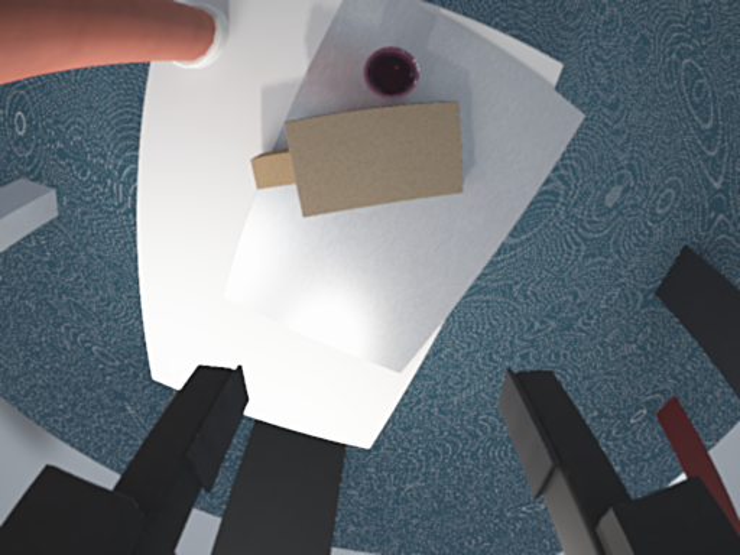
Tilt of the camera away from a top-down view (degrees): 31°
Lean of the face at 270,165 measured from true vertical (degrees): 90°
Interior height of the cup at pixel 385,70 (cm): 5.2 centimeters
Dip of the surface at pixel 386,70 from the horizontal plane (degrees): 0°
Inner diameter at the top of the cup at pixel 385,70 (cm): 5.1 centimeters
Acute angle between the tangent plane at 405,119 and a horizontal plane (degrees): 12°
